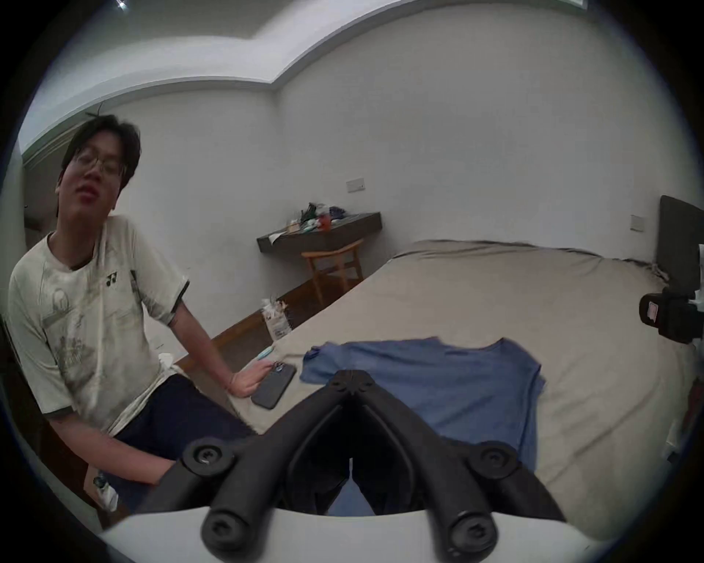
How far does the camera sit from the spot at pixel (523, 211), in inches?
I'd estimate 37.5 in.
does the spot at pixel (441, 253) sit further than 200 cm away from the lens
no
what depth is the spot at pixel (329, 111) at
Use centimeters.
Close to 139.5 cm.
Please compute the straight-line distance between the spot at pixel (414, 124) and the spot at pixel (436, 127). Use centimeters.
Straight line: 15.2 cm.
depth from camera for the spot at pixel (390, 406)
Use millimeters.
About 76 mm.
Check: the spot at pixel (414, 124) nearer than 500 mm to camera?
no
